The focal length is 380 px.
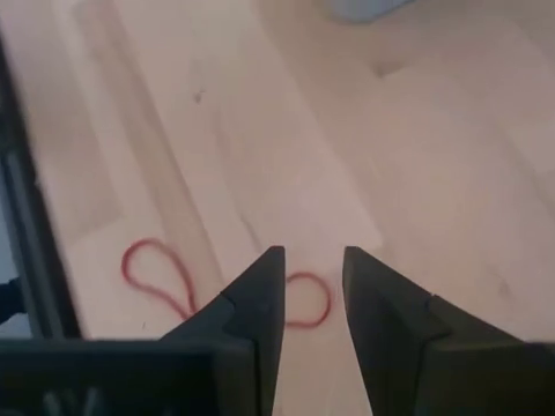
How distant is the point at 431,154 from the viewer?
22.2cm

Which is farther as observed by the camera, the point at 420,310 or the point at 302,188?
the point at 302,188

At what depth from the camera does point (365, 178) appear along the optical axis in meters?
0.224

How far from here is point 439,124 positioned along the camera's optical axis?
0.226 meters

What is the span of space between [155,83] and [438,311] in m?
0.250

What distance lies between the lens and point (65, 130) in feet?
0.867

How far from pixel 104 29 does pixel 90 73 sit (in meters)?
0.038

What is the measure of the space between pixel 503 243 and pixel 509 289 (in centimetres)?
2.5

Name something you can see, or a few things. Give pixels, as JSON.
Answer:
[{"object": "red band", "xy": [162, 277]}]

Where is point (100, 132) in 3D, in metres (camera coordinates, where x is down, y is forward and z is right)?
(-0.052, 0.260, -0.123)

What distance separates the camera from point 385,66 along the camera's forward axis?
0.241 metres

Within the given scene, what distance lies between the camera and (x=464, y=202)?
0.212 m

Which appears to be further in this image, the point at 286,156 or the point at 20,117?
the point at 20,117

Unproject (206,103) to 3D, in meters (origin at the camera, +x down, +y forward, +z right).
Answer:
(-0.070, 0.253, -0.048)

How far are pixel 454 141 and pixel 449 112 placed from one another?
0.019m

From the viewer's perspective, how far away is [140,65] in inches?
10.58

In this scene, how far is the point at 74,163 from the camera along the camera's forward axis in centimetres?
25.6

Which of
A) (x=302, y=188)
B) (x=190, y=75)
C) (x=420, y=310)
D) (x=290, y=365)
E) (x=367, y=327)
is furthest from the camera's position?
(x=190, y=75)
